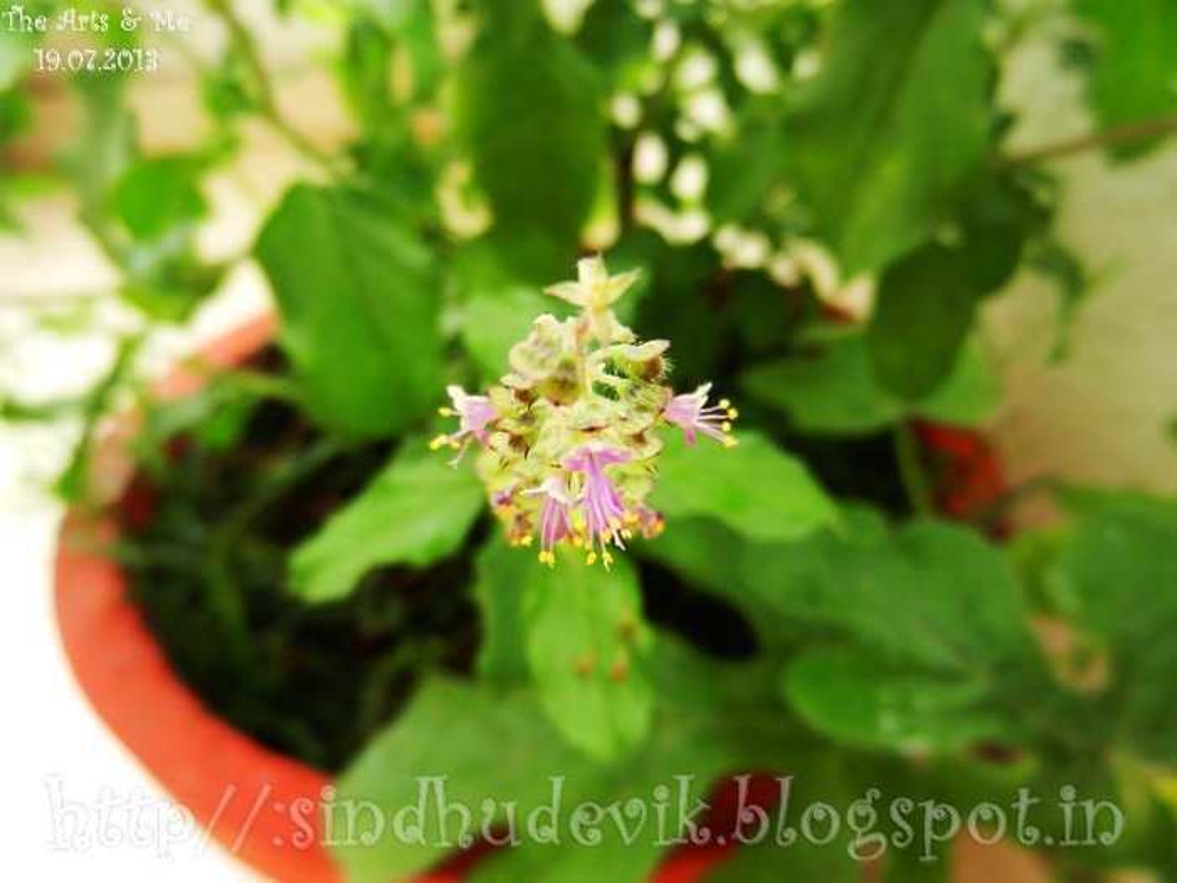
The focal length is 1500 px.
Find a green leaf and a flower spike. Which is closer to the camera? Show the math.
Green leaf: pixel (915, 641), depth ≈ 20.7 cm
Flower spike: pixel (579, 424), depth ≈ 13.0 cm
Depths: 13.0 < 20.7
Closer to the camera: flower spike
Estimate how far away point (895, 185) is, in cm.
18.1
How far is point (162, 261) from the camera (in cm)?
22.0
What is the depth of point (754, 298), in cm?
23.3
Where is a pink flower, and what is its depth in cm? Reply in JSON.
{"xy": [599, 495], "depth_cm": 14.0}
